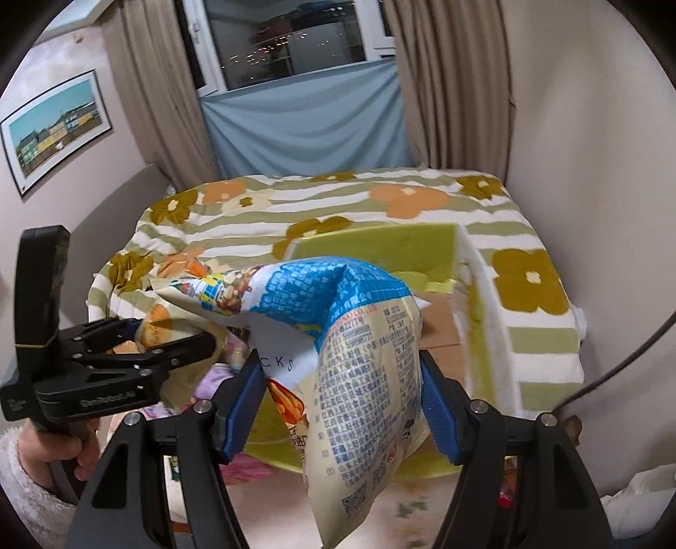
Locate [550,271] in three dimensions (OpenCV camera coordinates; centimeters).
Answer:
(62.1, -5.0, 57.7)

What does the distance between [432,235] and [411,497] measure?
0.350m

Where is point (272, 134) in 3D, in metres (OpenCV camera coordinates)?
(-0.409, -0.933, 1.334)

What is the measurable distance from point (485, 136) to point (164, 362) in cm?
151.2

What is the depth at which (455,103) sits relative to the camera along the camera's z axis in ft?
3.104

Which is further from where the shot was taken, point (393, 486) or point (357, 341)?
point (393, 486)

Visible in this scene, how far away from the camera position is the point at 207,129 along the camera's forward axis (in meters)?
1.279

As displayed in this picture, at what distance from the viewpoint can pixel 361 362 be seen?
75 millimetres

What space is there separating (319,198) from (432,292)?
0.783 meters

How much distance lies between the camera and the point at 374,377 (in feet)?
0.246

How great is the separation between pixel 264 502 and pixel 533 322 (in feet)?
2.174

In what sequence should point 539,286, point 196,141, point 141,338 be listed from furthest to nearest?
point 196,141 > point 539,286 > point 141,338

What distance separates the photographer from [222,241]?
1.000m

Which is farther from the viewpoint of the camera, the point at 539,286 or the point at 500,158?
the point at 500,158

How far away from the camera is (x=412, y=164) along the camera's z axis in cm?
138.2

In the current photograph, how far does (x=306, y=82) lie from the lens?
1076 millimetres

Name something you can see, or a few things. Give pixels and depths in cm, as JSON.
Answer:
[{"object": "blue-and-cream crisp bag", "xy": [355, 372], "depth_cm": 7.4}, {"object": "green cardboard box", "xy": [380, 249], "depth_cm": 38.3}]

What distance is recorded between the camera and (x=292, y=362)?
99 millimetres
